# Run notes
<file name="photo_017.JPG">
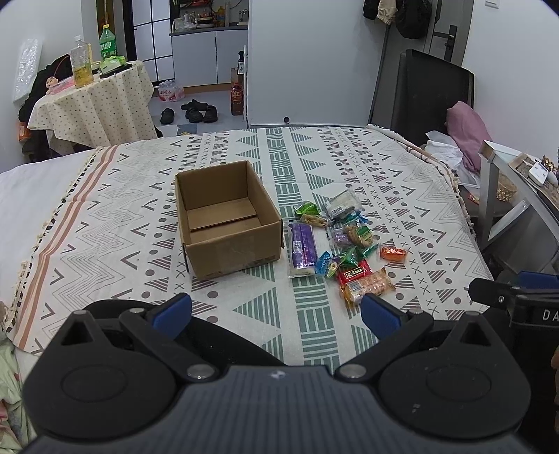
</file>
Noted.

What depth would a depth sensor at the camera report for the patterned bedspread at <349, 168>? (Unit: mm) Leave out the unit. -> 685
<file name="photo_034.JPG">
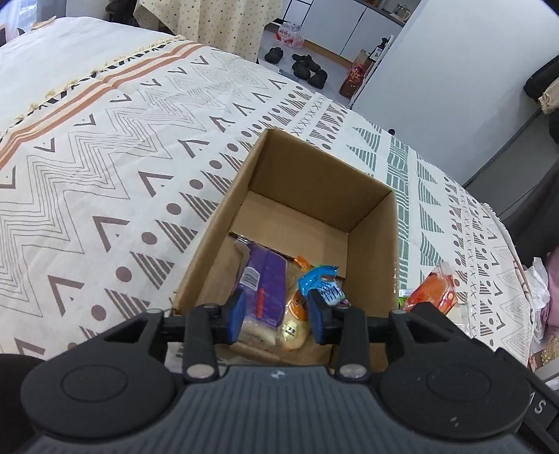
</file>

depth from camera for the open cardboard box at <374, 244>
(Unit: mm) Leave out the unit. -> 254
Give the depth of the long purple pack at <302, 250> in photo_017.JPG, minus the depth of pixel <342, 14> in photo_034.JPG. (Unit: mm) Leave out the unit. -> -1285
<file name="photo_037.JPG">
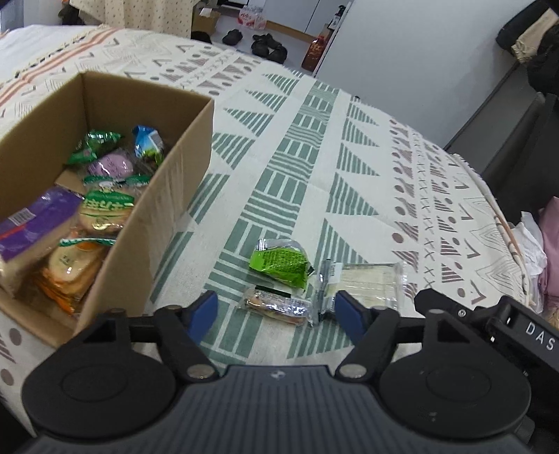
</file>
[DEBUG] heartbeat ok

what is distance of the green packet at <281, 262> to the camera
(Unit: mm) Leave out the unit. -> 202
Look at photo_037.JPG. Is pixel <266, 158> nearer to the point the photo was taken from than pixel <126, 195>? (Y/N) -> N.
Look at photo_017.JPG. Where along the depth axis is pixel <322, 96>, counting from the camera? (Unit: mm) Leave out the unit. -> 1643
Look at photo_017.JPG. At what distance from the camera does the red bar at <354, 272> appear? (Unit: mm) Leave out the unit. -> 430
